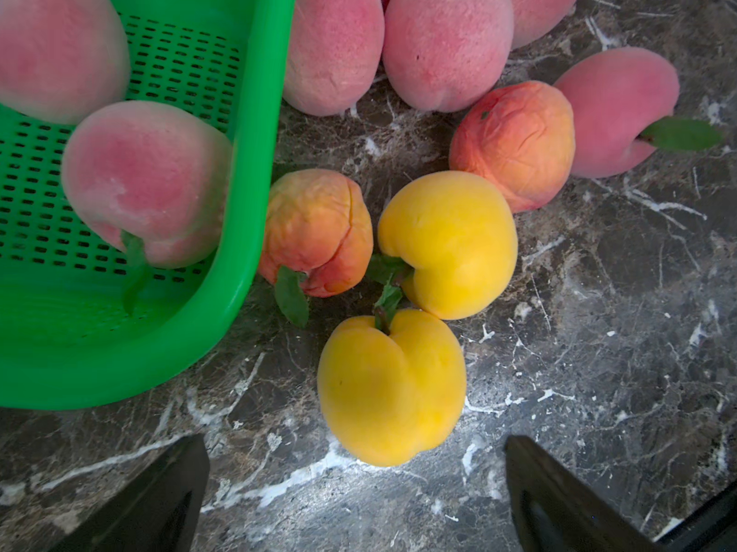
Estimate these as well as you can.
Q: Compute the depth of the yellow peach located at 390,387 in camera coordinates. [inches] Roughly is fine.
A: The camera sees the yellow peach located at 390,387 at a depth of 6 in.
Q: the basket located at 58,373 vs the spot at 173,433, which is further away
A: Of the basket located at 58,373 and the spot at 173,433, the one with the larger depth is the spot at 173,433.
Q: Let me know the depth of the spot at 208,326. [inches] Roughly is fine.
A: Seen from the camera, the spot at 208,326 lies at a depth of 4 in.
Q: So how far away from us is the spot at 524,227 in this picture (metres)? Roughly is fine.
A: The depth of the spot at 524,227 is 0.25 m.
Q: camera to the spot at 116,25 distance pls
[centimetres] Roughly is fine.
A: The z-distance from the camera to the spot at 116,25 is 16 cm.
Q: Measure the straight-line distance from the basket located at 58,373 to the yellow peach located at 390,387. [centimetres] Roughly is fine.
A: The vector from the basket located at 58,373 to the yellow peach located at 390,387 has a length of 13 cm.
